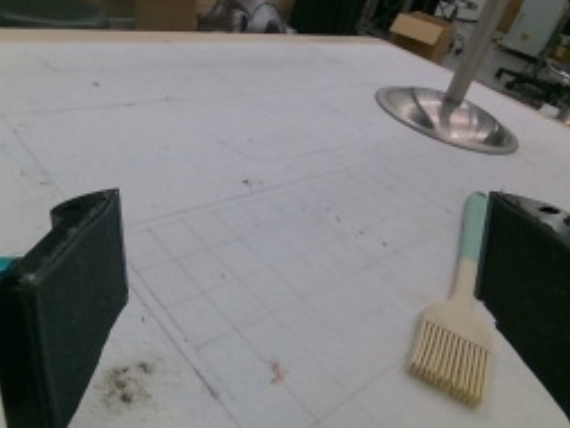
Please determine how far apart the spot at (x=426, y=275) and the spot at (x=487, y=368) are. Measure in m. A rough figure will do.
0.06
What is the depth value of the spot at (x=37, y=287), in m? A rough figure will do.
0.06
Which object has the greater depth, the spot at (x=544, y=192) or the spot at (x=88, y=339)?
spot at (x=544, y=192)
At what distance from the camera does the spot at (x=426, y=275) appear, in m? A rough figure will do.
0.27
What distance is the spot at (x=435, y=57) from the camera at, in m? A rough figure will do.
2.99
